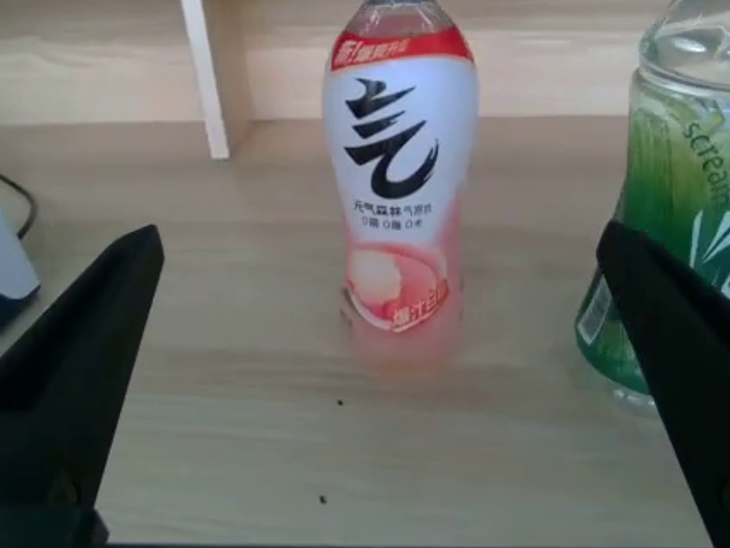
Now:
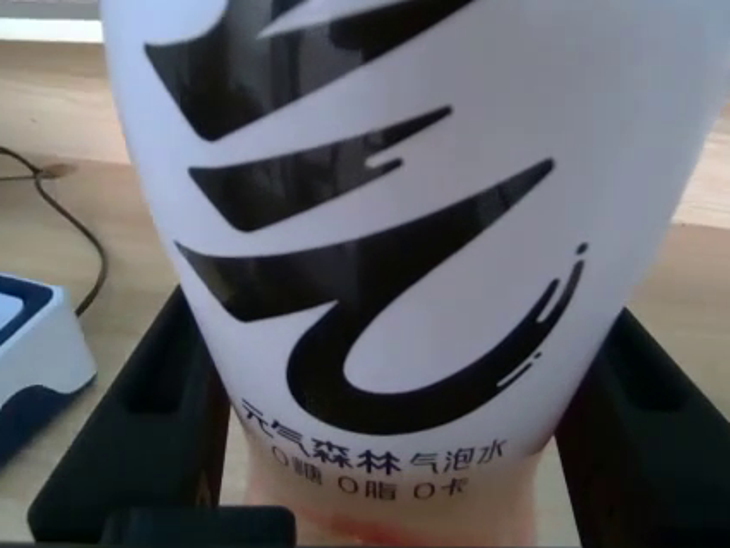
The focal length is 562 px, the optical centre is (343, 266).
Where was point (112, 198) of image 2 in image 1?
[32, 153]
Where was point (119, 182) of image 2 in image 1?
[41, 140]
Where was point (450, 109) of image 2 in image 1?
out of view
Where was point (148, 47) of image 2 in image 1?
out of view
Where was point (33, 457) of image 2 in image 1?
out of view
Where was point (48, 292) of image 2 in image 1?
out of view
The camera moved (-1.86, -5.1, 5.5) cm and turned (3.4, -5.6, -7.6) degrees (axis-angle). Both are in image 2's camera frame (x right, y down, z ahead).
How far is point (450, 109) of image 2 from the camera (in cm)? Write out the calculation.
Match in image 1: out of view, so can't triangulate
Depth by eye ≈ 5.0 cm
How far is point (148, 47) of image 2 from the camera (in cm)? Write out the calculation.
Match in image 1: out of view, so can't triangulate
Depth by eye ≈ 5.5 cm
